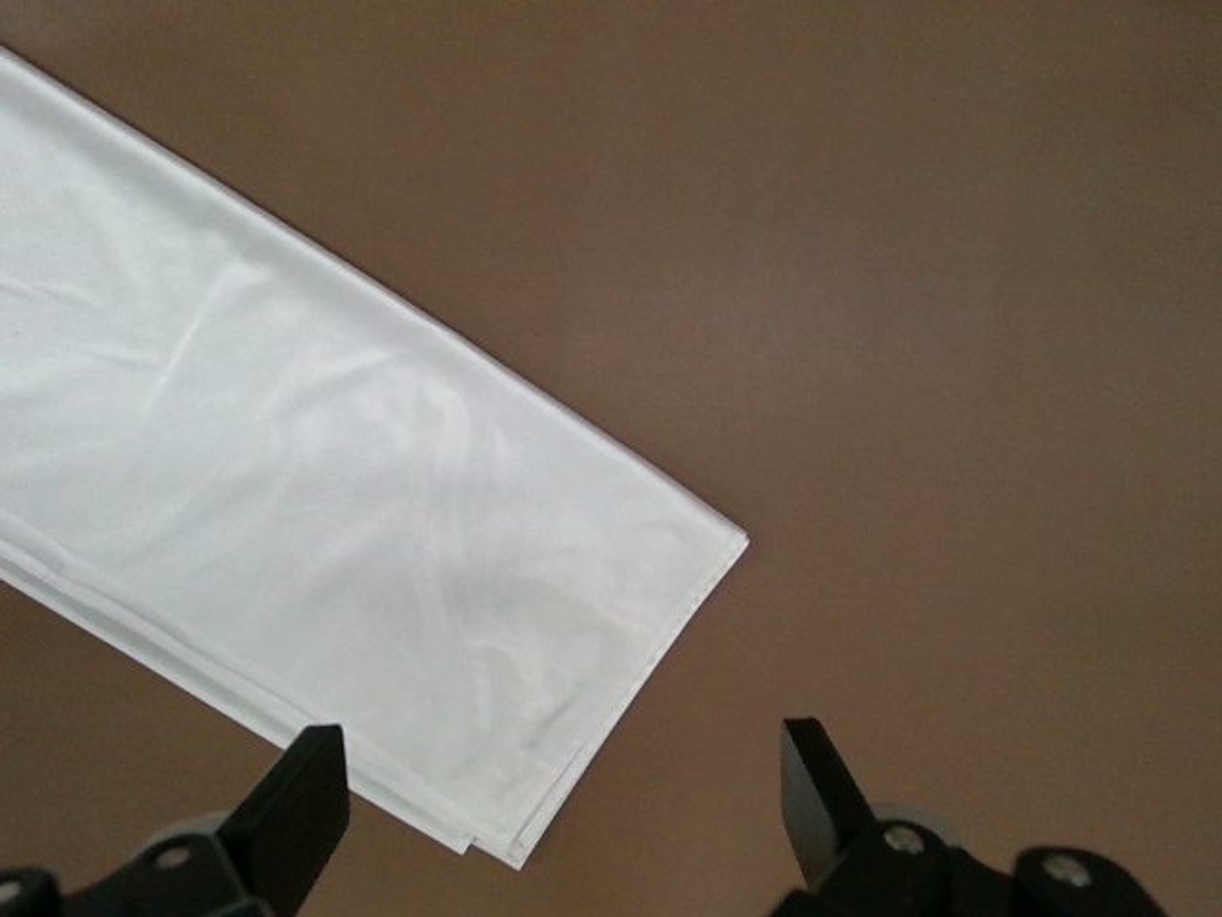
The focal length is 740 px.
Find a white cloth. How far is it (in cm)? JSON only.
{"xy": [273, 482], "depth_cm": 57.7}
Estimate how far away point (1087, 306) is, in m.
0.57
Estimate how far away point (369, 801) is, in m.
0.59
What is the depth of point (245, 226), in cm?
55.5
